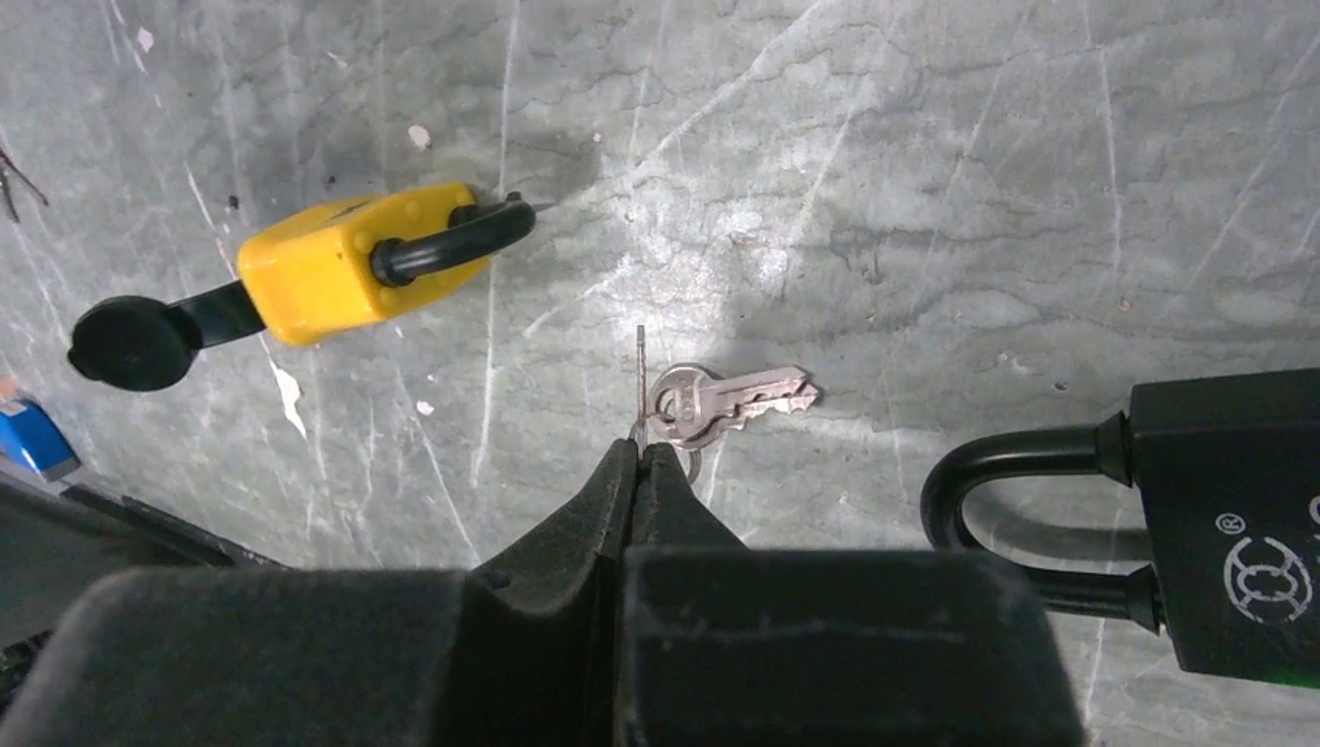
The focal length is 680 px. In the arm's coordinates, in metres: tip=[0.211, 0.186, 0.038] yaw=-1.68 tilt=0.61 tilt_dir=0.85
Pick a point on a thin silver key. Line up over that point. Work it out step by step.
Thin silver key: pixel (642, 383)
Spot straight below the gripper: (700, 400)
Error right in the image: about -0.018 m
Error up in the image: about -0.001 m
Image right, in the arm's axes = (cos(yaw), sin(yaw)) = (cos(-1.68), sin(-1.68)) = (-0.109, -0.994)
Image up, in the arm's axes = (-sin(yaw), cos(yaw)) = (0.994, -0.109)
Move = error right * image right + error up * image up = -0.018 * (-0.109, -0.994) + (-0.001) * (0.994, -0.109) = (0.001, 0.018) m
New position = tip + move = (0.211, 0.186) + (0.001, 0.018) = (0.212, 0.204) m
Length of the move = sqrt(0.001^2 + 0.018^2) = 0.018 m
Lined up to begin with (within 0.02 m)? 0.018 < 0.02, so yes
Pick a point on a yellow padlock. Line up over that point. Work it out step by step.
Yellow padlock: pixel (351, 270)
Spot straight below the gripper: (700, 400)
Error right in the image: about -0.061 m
Error up in the image: about 0.039 m
Image right, in the arm's axes = (cos(yaw), sin(yaw)) = (cos(-1.68), sin(-1.68)) = (-0.109, -0.994)
Image up, in the arm's axes = (-sin(yaw), cos(yaw)) = (0.994, -0.109)
Move = error right * image right + error up * image up = -0.061 * (-0.109, -0.994) + 0.039 * (0.994, -0.109) = (0.045, 0.056) m
New position = tip + move = (0.211, 0.186) + (0.045, 0.056) = (0.256, 0.242) m
Length of the move = sqrt(0.045^2 + 0.056^2) = 0.072 m
Lined up to begin with (within 0.02 m)? 0.072 >= 0.02, so no
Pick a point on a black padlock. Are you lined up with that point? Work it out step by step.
Black padlock: pixel (1230, 522)
Spot straight below the gripper: (700, 400)
Error right in the image: about 0.100 m
Error up in the image: about 0.021 m (measured in the arm's xy plane; from this camera angle, the point appears below the landing spot)
Image right, in the arm's axes = (cos(yaw), sin(yaw)) = (cos(-1.68), sin(-1.68)) = (-0.109, -0.994)
Image up, in the arm's axes = (-sin(yaw), cos(yaw)) = (0.994, -0.109)
Move = error right * image right + error up * image up = 0.100 * (-0.109, -0.994) + 0.021 * (0.994, -0.109) = (0.010, -0.102) m
New position = tip + move = (0.211, 0.186) + (0.010, -0.102) = (0.221, 0.084) m
Length of the move = sqrt(0.010^2 + (-0.102)^2) = 0.102 m
Lined up (within 0.02 m)? 0.102 >= 0.02, so no
